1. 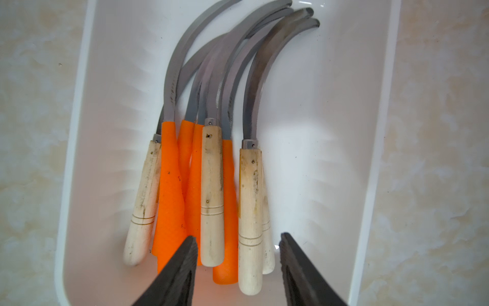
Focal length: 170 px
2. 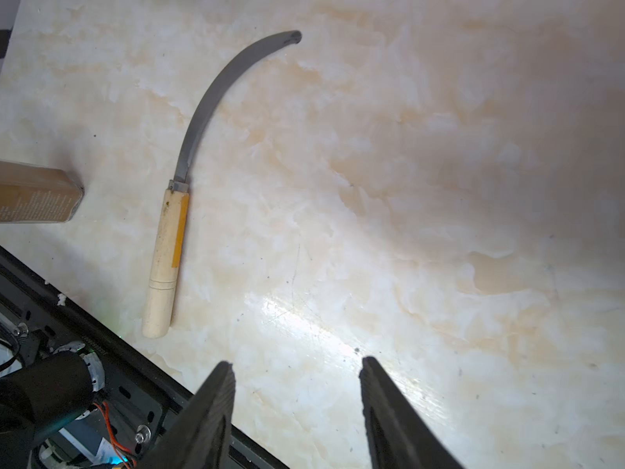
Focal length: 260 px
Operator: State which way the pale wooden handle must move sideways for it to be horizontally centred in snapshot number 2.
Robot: Right
